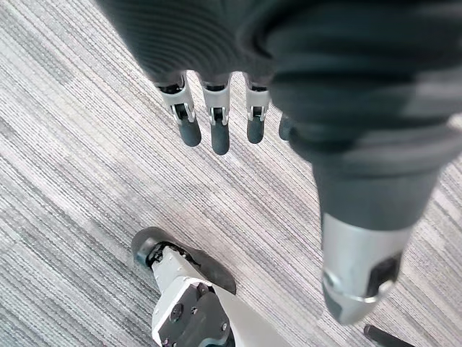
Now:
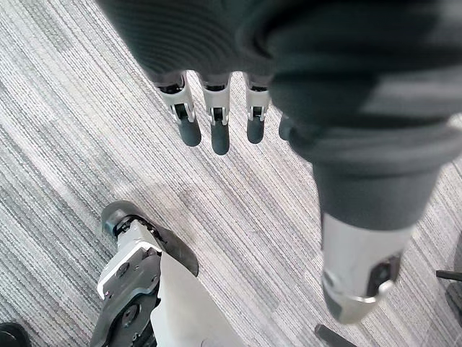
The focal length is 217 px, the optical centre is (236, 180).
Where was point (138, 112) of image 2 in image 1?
[150, 133]
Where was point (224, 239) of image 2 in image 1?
[256, 251]
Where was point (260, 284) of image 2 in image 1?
[301, 292]
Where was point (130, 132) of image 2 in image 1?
[146, 156]
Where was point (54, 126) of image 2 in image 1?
[70, 162]
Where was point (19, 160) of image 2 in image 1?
[41, 203]
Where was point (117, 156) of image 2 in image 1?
[136, 182]
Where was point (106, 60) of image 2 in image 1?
[110, 85]
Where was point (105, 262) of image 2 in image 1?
[142, 292]
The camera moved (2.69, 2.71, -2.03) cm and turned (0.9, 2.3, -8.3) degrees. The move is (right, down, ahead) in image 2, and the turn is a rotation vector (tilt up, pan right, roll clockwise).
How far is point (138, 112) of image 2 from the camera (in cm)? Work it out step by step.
Match in image 1: (150, 133)
Lens distortion: small
With the camera's turn undone = (150, 133) rotated by (-0.9, -2.3, 8.3) degrees = (148, 123)
Parallax in y = 123 - 112 = 11 px
Pixels from centre = 123 - 180 = -57 px
Depth = (focal length * move down - pixels from centre * move ahead) / parallax = (217 * 2.71 - (-57) * (-2.03)) / 11 = (588.07 - 115.71) / 11 = 472.36 / 11 = 42.9 cm
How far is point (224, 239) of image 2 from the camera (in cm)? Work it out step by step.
Match in image 1: (256, 251)
Lens distortion: small
With the camera's turn undone = (256, 251) rotated by (-0.9, -2.3, 8.3) degrees = (237, 256)
Parallax in y = 256 - 239 = 17 px
Pixels from centre = 256 - 180 = 76 px
Depth = (focal length * move down - pixels from centre * move ahead) / parallax = (217 * 2.71 - 76 * (-2.03)) / 17 = (588.07 - (-154.28)) / 17 = 742.35 / 17 = 43.7 cm
